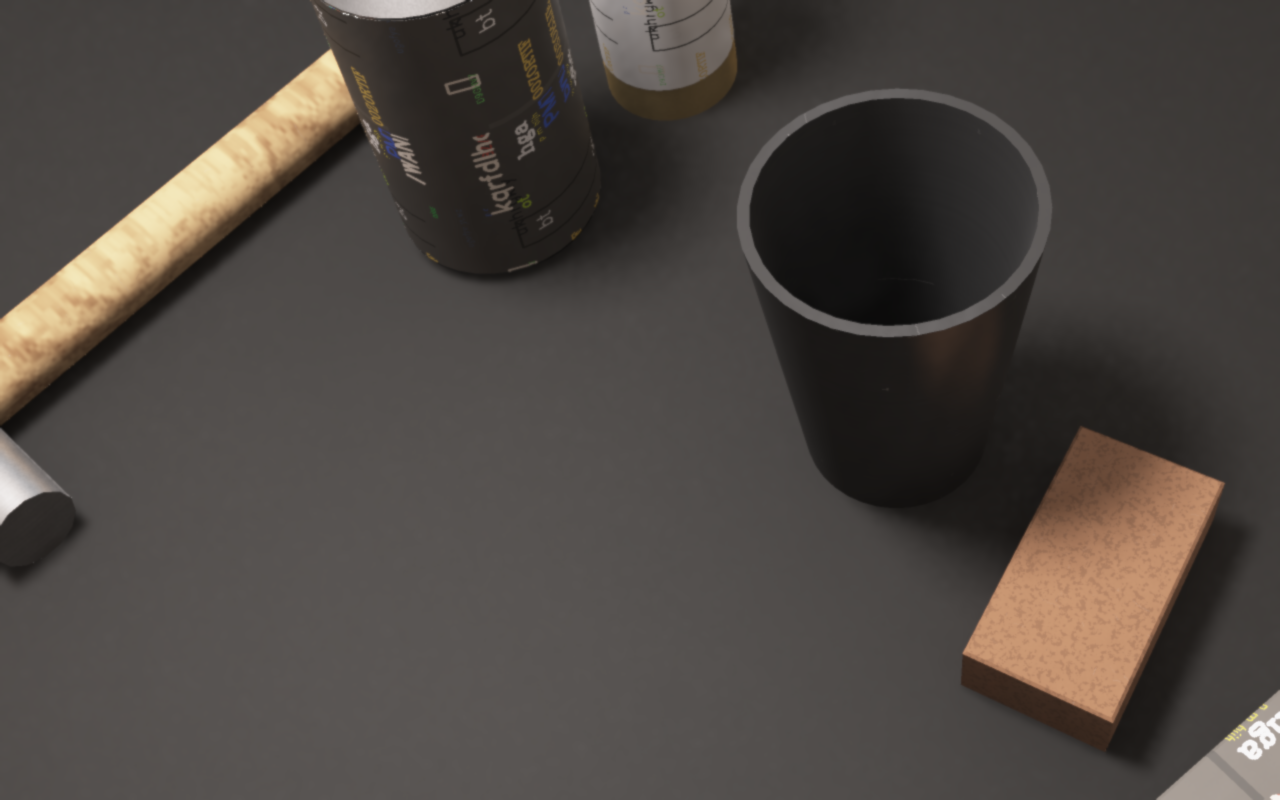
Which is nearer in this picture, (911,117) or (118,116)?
(911,117)

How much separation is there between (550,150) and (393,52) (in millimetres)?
66

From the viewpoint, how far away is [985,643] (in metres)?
0.430

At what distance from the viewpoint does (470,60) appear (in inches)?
17.97

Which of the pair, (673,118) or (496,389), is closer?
(496,389)

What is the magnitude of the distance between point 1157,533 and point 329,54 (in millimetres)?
309

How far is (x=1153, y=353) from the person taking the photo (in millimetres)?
493

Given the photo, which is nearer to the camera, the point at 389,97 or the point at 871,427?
the point at 871,427

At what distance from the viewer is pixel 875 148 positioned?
435 millimetres

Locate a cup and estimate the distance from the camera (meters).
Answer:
(895, 254), 0.466 meters

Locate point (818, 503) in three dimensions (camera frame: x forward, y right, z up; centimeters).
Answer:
(48.2, 5.1, -2.9)

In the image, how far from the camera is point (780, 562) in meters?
0.474

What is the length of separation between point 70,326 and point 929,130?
0.893 ft

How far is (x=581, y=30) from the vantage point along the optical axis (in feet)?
1.941

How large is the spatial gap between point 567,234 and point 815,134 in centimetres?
12.8

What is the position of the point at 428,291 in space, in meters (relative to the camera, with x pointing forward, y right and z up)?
(0.541, -0.067, 0.035)

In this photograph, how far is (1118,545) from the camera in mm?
439

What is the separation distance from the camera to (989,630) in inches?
17.00
